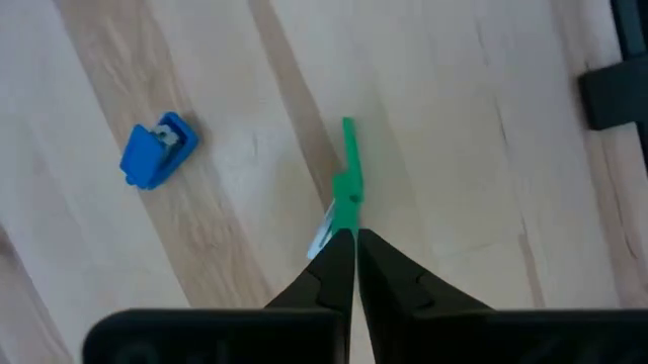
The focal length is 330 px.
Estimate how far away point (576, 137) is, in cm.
14.7
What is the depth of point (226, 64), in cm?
15.6
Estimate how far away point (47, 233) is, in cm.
18.2
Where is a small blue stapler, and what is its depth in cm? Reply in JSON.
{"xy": [157, 155], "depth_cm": 14.0}
